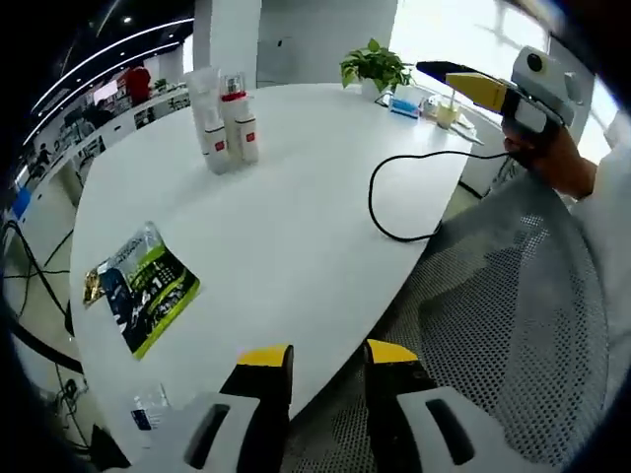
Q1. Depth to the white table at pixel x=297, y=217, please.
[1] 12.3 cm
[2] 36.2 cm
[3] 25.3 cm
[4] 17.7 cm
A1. [3]

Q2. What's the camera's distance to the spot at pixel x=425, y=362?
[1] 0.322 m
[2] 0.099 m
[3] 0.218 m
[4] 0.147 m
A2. [4]

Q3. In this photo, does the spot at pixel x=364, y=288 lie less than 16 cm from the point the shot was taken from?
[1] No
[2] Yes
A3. [1]

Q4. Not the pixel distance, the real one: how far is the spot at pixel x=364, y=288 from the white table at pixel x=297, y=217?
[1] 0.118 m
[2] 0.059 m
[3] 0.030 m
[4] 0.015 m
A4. [1]

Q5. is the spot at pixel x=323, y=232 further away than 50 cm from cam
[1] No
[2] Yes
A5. [1]

